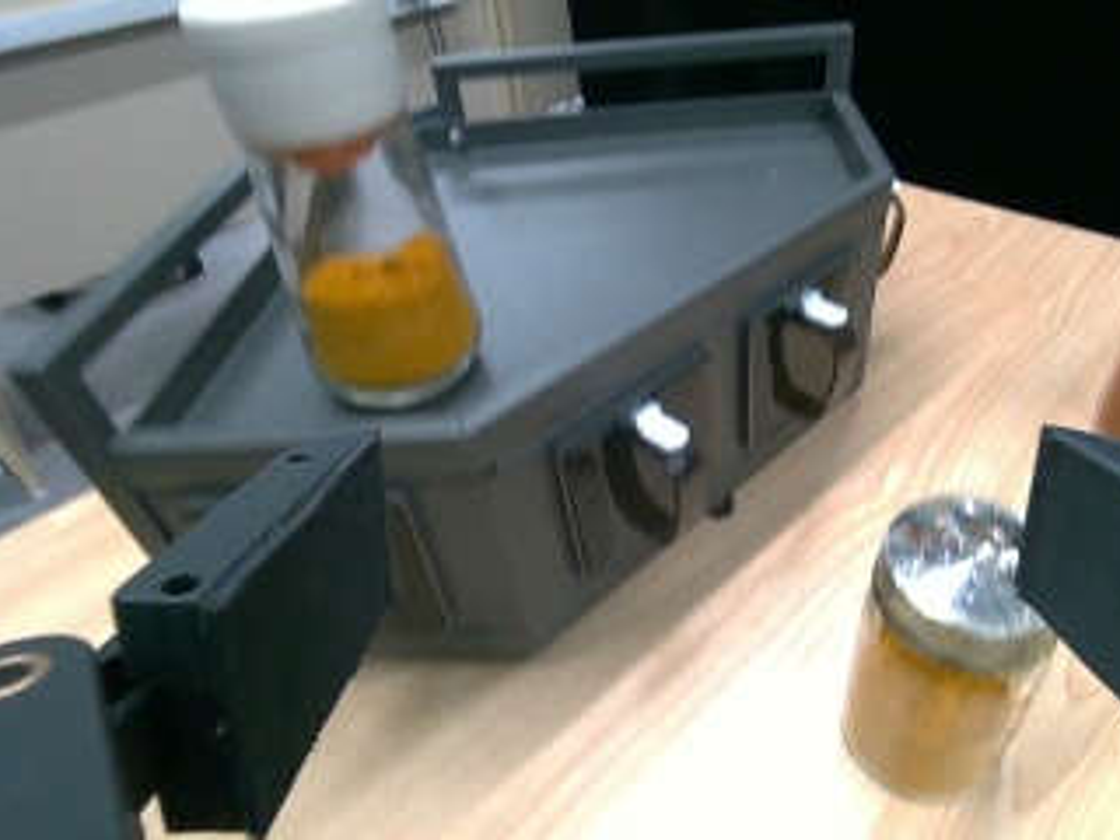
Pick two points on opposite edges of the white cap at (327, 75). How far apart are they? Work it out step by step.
Actual size: about 5.3 cm
Opposite edges: (208, 75), (400, 75)
Size in pixels = 400 - 208 = 192 px
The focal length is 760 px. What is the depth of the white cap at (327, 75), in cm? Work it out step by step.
Distance = focal length * actual size / size in pixels = 760 * 5.3 / 192 = 21.0 cm
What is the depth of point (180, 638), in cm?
6.3
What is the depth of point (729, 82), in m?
1.406
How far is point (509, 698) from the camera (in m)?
0.311
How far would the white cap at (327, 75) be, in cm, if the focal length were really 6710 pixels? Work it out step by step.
Distance = focal length * actual size / size in pixels = 6710 * 5.3 / 192 = 185.2 cm
